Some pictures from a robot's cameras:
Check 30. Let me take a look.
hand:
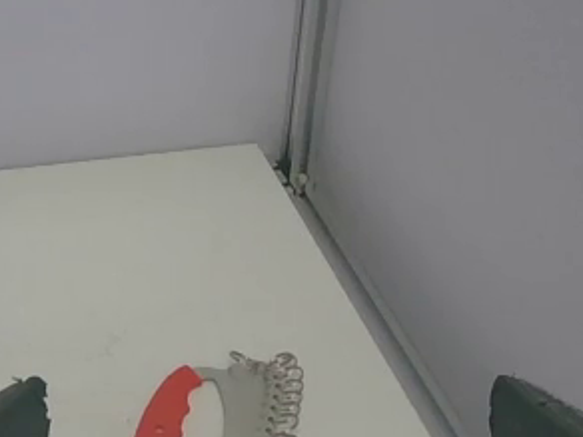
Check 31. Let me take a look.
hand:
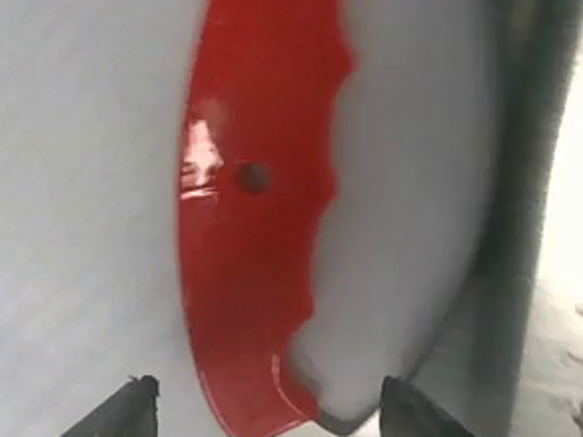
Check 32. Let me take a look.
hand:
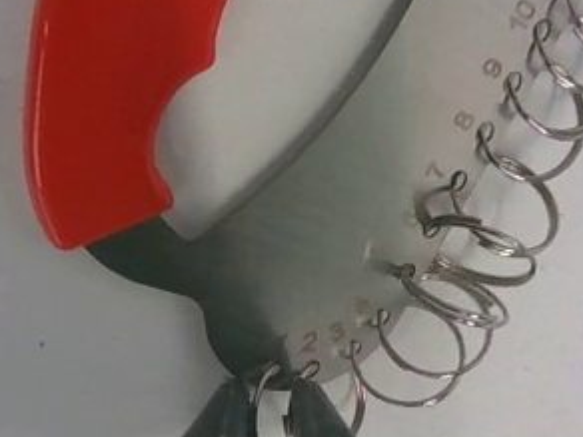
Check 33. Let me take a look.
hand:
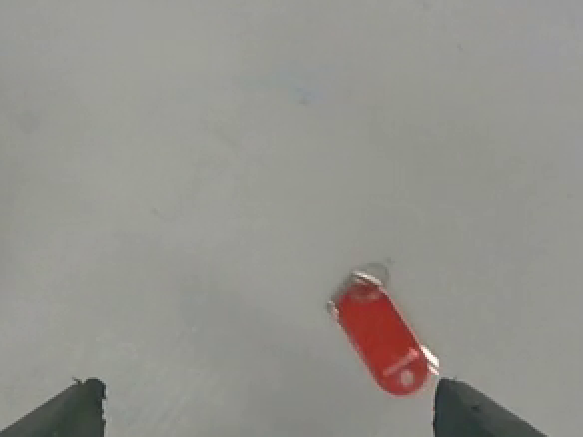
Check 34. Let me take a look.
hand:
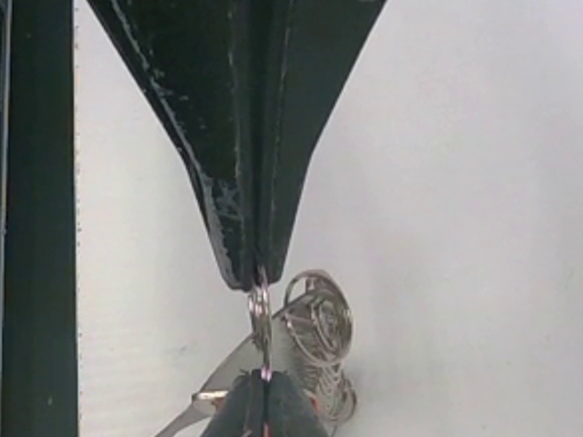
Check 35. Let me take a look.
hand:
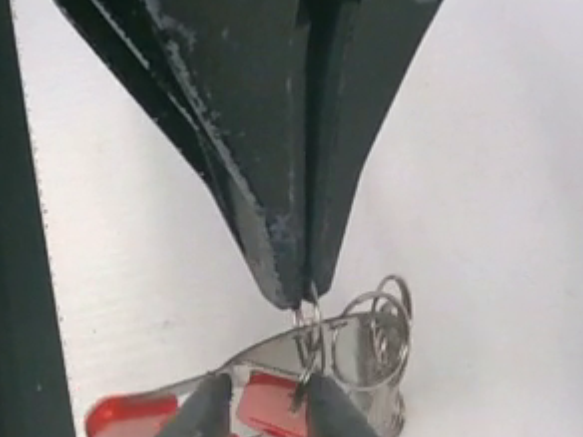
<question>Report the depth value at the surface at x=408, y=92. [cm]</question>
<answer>The camera depth at the surface at x=408, y=92 is 36.4 centimetres.</answer>
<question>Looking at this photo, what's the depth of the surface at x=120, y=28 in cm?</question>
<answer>Judging by eye, the surface at x=120, y=28 is 13.4 centimetres from the camera.</answer>
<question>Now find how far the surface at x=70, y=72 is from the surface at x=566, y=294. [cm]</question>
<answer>The estimated distance from the surface at x=70, y=72 to the surface at x=566, y=294 is 24.3 centimetres.</answer>
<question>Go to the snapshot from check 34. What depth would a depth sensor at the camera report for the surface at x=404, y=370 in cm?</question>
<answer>Measured from the camera, the surface at x=404, y=370 is 31.4 centimetres away.</answer>
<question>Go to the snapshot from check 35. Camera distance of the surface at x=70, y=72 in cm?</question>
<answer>The surface at x=70, y=72 lies at roughly 37.0 centimetres from the camera.</answer>
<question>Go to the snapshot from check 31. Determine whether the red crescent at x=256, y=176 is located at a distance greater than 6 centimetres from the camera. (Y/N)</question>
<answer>Y.</answer>
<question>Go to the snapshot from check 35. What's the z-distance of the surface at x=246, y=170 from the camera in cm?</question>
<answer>The estimated depth of the surface at x=246, y=170 from the camera is 11.9 centimetres.</answer>
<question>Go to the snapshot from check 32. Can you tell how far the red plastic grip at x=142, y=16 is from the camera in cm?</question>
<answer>The distance from the camera to the red plastic grip at x=142, y=16 is 11.1 centimetres.</answer>
